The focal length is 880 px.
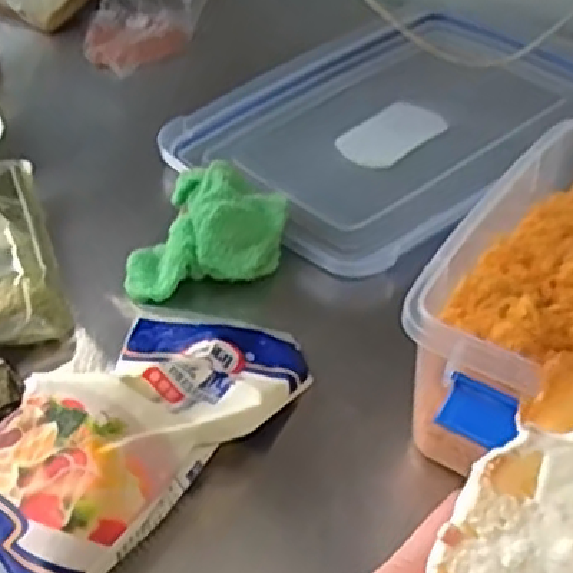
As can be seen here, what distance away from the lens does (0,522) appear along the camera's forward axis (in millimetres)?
452

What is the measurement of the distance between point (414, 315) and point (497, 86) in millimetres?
414

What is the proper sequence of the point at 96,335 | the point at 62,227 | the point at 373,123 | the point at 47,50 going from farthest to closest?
the point at 47,50, the point at 373,123, the point at 62,227, the point at 96,335

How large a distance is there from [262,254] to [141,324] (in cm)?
10.2

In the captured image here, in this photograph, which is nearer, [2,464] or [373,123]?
[2,464]

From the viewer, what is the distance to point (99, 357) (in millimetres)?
591

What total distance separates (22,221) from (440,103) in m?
0.388

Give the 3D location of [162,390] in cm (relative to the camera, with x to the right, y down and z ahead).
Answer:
(-7.6, 6.3, 52.7)

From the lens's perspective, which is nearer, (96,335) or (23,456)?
(23,456)

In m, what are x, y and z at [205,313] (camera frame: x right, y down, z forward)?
(-0.060, 0.020, 0.644)

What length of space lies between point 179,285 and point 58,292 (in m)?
0.089

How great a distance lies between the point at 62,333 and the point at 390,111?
38.3 cm

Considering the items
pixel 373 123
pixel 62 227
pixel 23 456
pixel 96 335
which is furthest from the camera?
pixel 373 123

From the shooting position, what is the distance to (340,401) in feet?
1.910

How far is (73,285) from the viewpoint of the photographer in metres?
0.634

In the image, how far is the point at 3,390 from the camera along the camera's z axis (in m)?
0.554

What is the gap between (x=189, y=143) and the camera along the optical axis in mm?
772

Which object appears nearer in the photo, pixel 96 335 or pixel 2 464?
pixel 2 464

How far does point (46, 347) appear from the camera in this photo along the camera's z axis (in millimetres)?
607

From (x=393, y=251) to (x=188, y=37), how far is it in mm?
394

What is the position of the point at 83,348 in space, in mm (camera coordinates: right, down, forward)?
(-141, 43, 599)

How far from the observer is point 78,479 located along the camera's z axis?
45.3 centimetres

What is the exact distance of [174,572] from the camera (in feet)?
1.630
